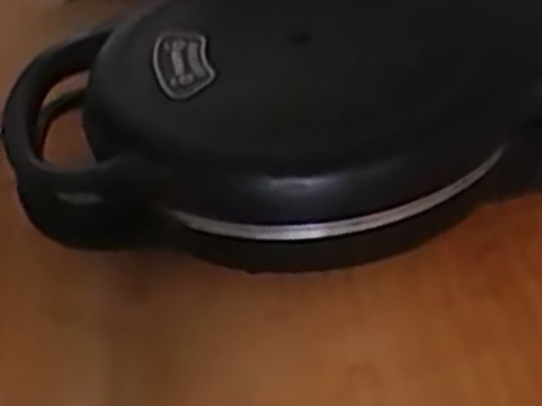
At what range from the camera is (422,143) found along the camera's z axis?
0.745m

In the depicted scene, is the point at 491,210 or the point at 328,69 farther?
the point at 328,69

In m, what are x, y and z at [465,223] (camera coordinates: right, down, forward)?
(0.164, 0.017, 0.797)

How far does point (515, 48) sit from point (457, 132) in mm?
126

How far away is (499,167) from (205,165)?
9.67 inches

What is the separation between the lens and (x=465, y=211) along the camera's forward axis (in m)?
0.765

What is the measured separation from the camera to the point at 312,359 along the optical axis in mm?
708

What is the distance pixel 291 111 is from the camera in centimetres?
80.0

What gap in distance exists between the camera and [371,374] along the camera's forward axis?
0.695m

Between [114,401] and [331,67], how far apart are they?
40.9 centimetres

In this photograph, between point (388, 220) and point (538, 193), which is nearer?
point (388, 220)

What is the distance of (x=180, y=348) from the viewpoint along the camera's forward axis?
727mm

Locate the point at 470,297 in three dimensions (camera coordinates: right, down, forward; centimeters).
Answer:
(15.4, 7.3, 73.1)

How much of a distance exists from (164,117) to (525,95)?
295 millimetres

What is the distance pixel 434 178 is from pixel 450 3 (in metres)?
0.226

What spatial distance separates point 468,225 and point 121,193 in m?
0.292

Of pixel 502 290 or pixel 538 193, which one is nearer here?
pixel 502 290

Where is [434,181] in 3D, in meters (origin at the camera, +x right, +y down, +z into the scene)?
(0.120, -0.016, 0.695)

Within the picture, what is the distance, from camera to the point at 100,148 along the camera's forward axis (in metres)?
0.765

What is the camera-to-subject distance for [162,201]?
71.8 cm

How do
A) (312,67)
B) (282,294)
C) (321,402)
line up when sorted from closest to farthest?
(321,402)
(282,294)
(312,67)

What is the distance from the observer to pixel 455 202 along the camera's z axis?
2.390 feet

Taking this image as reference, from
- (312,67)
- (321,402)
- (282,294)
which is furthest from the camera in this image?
(312,67)
